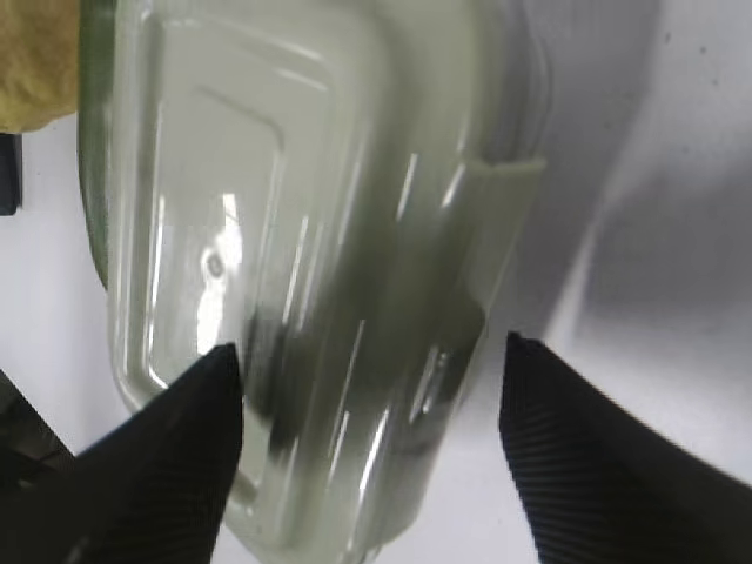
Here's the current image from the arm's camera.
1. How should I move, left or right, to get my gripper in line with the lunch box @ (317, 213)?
left
